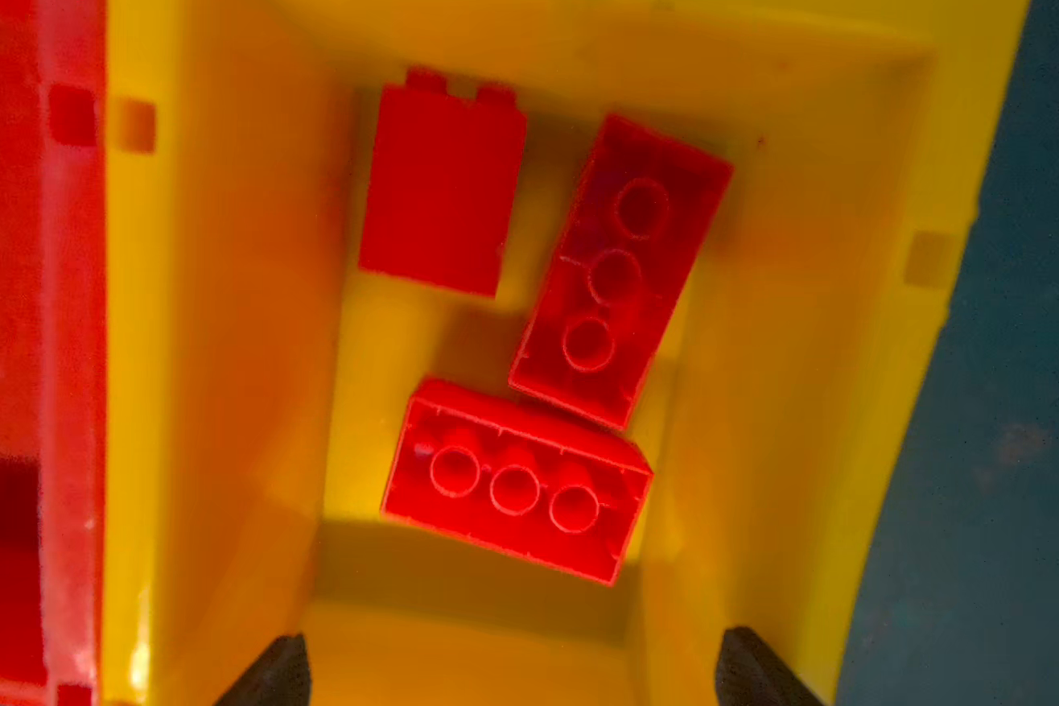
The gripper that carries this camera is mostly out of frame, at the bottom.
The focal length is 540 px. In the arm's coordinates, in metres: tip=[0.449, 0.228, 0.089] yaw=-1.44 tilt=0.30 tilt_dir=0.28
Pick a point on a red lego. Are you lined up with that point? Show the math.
Red lego: pixel (524, 482)
Going straight down, the gripper lands at: (495, 548)
Gap right in the picture ≈ 0.007 m
Gap up in the picture ≈ 0.015 m
Picture right, in the arm's axes = (cos(yaw), sin(yaw)) = (cos(-1.44), sin(-1.44)) = (0.130, -0.991)
Picture up, in the arm's axes = (-sin(yaw), cos(yaw)) = (0.991, 0.130)
Move = gap right * picture right + gap up * picture up = 0.007 * (0.130, -0.991) + 0.015 * (0.991, 0.130) = (0.016, -0.005) m
New position = tip + move = (0.449, 0.228) + (0.016, -0.005) = (0.465, 0.223) m
Length of the move = sqrt(0.016^2 + (-0.005)^2) = 0.017 m
Lined up (within 0.02 m)? 0.017 < 0.02, so yes
